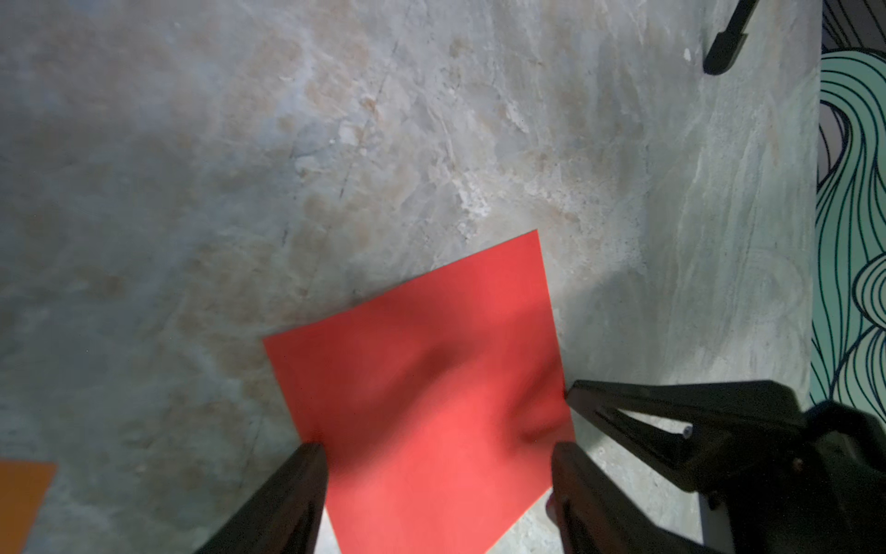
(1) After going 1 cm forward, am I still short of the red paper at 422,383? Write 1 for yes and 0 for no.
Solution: 1
